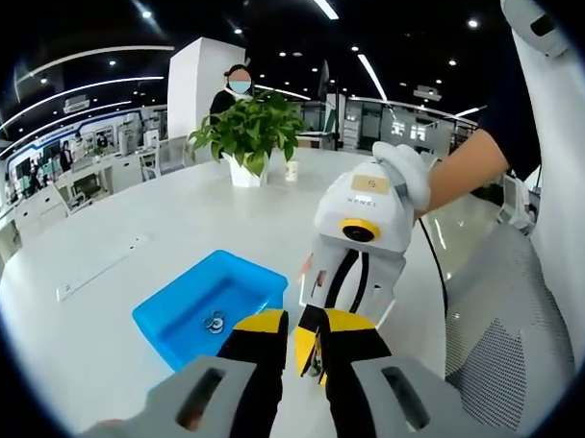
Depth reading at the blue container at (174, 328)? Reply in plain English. From the lens, the blue container at (174, 328) is about 204 mm away.
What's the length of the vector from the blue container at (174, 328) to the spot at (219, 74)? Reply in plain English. The vector from the blue container at (174, 328) to the spot at (219, 74) has a length of 3575 mm.
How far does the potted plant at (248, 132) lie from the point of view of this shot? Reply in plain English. In this image, the depth of the potted plant at (248, 132) is roughly 527 mm.
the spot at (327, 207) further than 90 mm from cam yes
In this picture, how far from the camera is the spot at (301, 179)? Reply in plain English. The spot at (301, 179) sits 826 mm from the camera.
